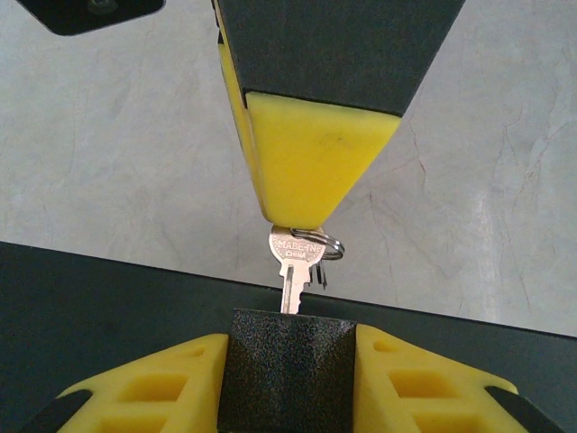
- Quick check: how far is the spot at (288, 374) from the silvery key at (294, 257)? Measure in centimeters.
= 3.1
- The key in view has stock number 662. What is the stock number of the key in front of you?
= The key's stock number is 662.
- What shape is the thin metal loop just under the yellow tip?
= It is round, like a ring.
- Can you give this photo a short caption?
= A metal key between a yellow tip and a black speckled block.
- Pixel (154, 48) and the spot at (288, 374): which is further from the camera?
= pixel (154, 48)
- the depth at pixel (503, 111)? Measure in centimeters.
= 32.1
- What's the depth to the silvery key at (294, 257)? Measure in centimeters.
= 9.9
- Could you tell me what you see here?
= I see a metal key on a ring between a yellow-tipped dark piece above and a black speckled block below, with yellow ribbed parts on either side of the block and a pale grey surface behind.
